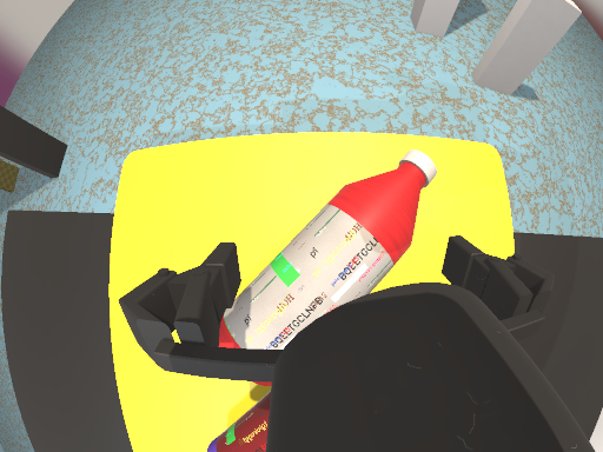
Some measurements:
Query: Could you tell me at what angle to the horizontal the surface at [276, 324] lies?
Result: 0°
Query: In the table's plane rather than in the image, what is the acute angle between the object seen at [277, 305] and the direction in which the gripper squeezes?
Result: 45°
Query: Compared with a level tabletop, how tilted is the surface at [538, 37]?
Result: 90°
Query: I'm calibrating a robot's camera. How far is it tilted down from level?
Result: 79°
